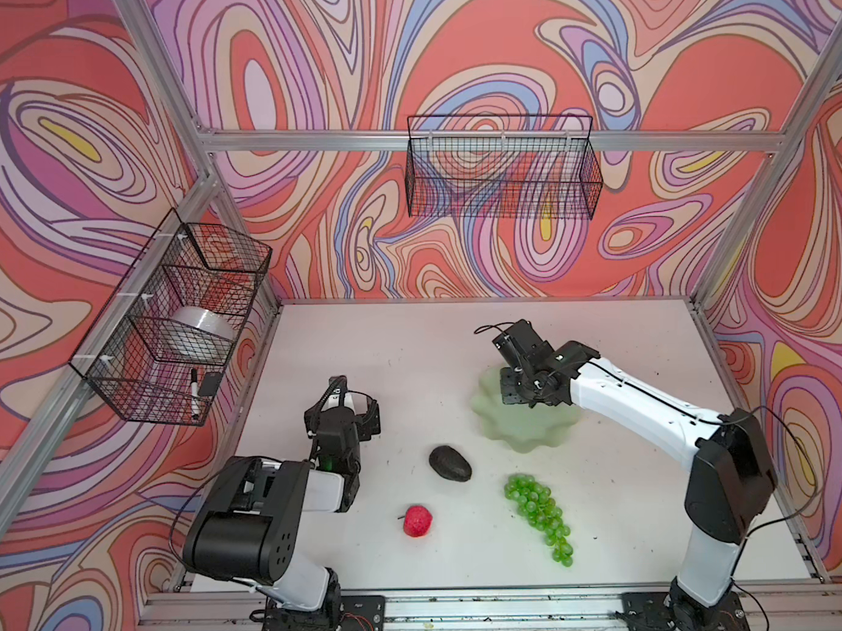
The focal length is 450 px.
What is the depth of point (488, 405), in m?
1.006
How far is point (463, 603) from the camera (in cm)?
77.5
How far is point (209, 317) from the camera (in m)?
0.751
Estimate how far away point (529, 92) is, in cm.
88.5
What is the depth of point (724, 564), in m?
0.563
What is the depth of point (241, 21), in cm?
77.3
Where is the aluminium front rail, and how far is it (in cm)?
(177, 617), 75.9 cm
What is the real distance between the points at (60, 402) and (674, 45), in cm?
113.7
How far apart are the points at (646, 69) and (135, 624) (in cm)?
133.9
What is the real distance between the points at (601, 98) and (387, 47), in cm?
42.4
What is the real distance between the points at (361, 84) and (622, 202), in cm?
62.3
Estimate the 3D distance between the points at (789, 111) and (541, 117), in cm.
49.4
